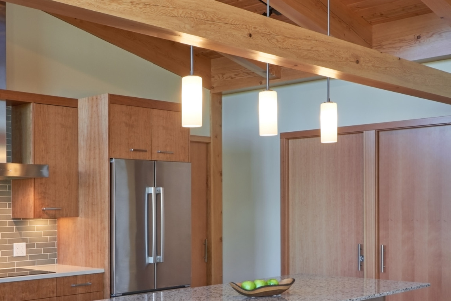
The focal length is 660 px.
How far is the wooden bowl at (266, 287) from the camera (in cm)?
399.4
